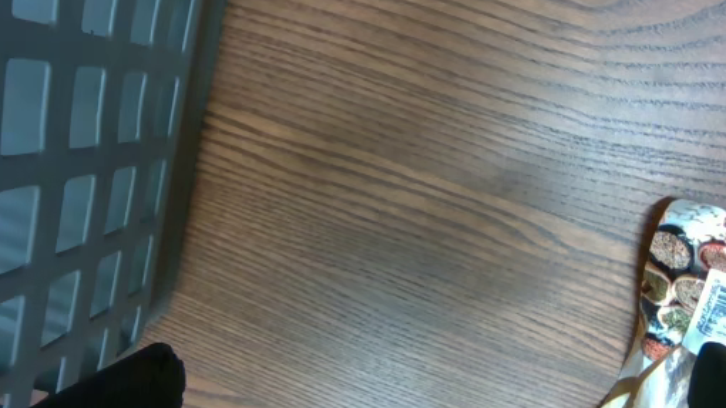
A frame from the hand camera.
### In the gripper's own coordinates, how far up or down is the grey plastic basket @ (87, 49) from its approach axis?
5.4 centimeters up

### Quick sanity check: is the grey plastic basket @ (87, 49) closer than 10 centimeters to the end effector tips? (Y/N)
N

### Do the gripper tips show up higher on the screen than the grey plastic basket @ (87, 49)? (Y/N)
N

